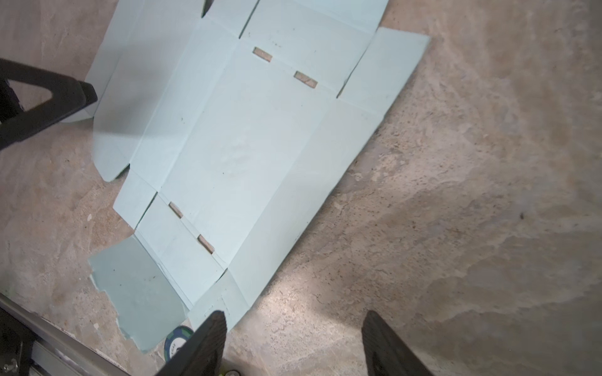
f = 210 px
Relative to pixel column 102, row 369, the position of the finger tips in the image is higher.
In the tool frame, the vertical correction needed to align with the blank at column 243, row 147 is 1.9 inches up.
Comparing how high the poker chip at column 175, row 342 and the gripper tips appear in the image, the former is lower.
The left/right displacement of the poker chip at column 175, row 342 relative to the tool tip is 3.8 inches to the left.
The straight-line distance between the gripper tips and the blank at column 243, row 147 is 4.9 inches.
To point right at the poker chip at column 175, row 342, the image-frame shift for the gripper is down.
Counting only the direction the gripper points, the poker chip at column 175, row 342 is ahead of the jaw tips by 2.1 inches.
